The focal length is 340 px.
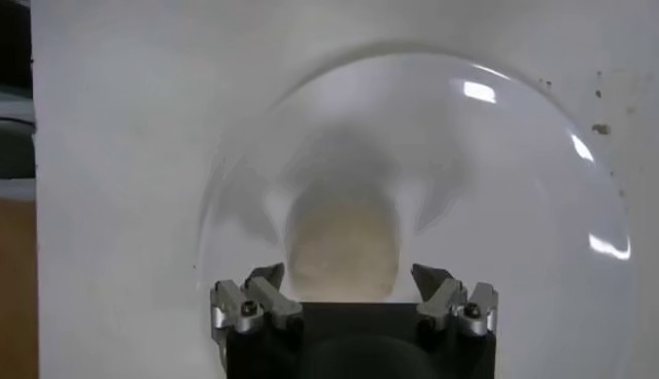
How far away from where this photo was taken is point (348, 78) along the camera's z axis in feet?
0.794

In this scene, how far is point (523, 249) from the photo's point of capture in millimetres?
266

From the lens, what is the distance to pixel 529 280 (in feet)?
0.872

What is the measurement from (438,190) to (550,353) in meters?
0.153

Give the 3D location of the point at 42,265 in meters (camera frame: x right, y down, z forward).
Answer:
(-0.210, 0.052, 0.245)

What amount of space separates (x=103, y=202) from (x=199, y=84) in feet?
0.366

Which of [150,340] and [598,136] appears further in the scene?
[598,136]

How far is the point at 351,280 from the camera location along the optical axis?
26.8cm

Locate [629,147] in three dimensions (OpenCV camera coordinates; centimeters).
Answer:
(24.2, -3.7, 27.7)

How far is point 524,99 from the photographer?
0.245 m

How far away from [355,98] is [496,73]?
3.98 inches

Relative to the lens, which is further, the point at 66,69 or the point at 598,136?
the point at 598,136

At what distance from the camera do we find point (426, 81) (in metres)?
0.247

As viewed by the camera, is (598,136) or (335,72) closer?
(335,72)

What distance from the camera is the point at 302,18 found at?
0.862 feet

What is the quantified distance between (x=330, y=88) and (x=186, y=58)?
113 millimetres

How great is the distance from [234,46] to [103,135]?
0.385ft

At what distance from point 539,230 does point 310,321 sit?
209 millimetres

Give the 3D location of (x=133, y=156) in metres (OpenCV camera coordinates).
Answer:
(-0.148, -0.028, 0.252)

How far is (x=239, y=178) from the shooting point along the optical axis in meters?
0.236

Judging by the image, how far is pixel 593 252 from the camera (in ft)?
0.857
